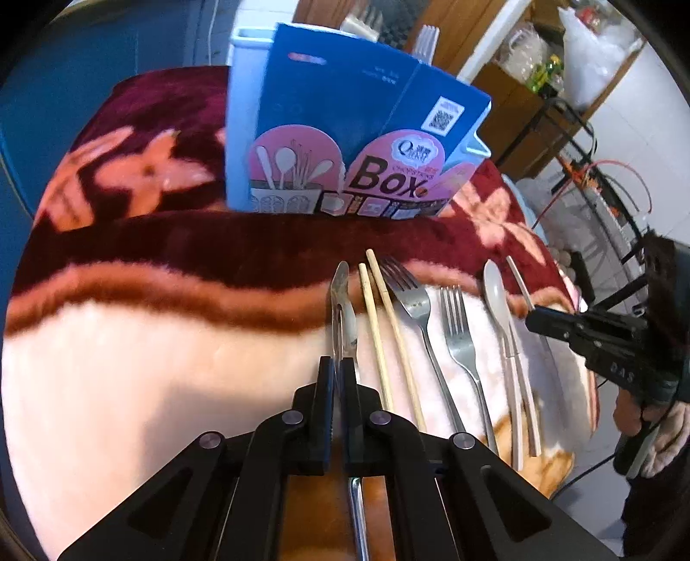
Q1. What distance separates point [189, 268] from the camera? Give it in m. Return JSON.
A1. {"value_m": 0.127}

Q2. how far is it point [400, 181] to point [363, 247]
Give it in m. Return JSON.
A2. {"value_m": 0.050}

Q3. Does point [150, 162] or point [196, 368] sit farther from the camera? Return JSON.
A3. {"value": "point [150, 162]"}

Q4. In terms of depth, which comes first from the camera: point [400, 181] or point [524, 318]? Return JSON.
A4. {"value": "point [400, 181]"}

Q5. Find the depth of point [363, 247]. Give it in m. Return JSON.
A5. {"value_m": 0.171}

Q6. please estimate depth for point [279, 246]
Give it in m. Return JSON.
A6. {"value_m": 0.151}

